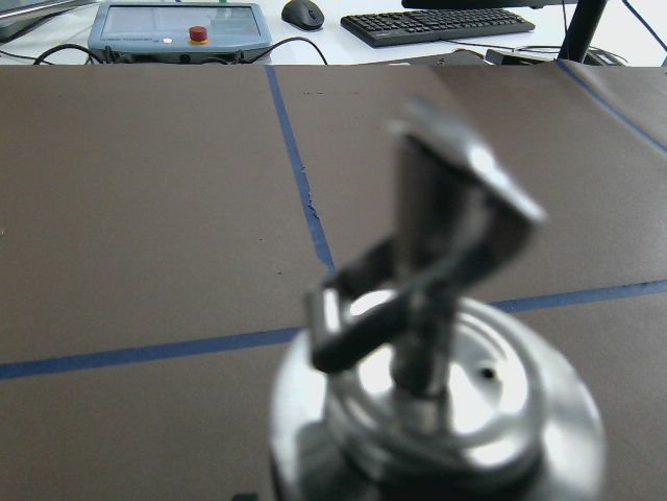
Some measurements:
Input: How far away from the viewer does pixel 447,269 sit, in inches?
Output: Around 6.1 inches
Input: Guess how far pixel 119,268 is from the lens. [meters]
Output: Around 0.315 meters
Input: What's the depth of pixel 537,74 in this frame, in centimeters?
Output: Around 64.2 centimeters
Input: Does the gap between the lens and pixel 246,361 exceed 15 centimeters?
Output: Yes
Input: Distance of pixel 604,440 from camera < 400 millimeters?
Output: Yes
